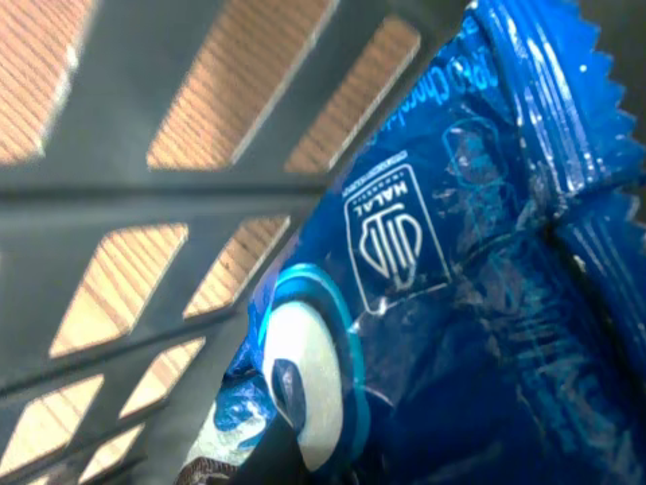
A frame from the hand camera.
In this image, the depth of pixel (308,394) is roughly 3 in.
The depth at pixel (203,147) is 6 in.
Comparing pixel (292,441) and pixel (104,270), the more distant object is pixel (104,270).
Out of pixel (373,449) and pixel (117,279), the one further from the camera is pixel (117,279).
Measured from the camera, pixel (98,332) is 8 in away.
